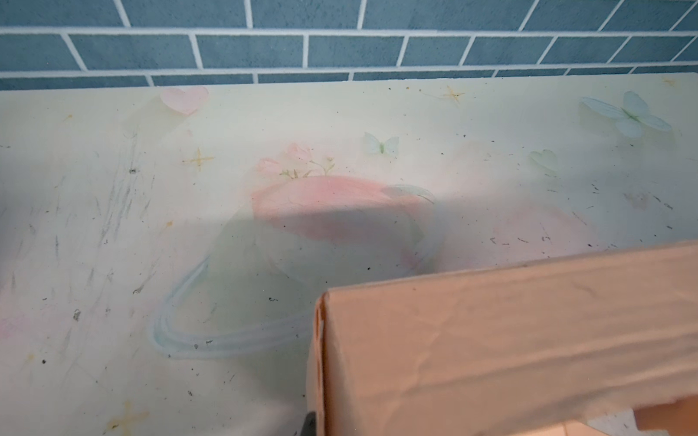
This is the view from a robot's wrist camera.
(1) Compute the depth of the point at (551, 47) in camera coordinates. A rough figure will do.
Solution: 47 centimetres
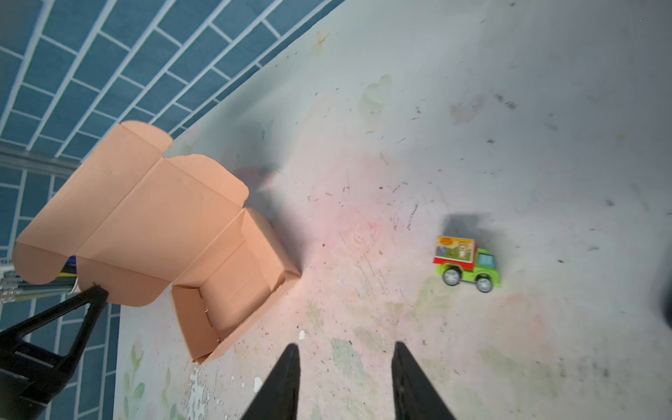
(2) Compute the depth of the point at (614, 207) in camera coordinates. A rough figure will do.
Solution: 17 centimetres
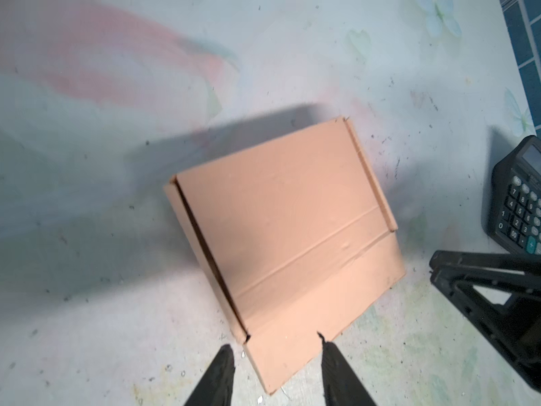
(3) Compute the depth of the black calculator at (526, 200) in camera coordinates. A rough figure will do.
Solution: 32 centimetres
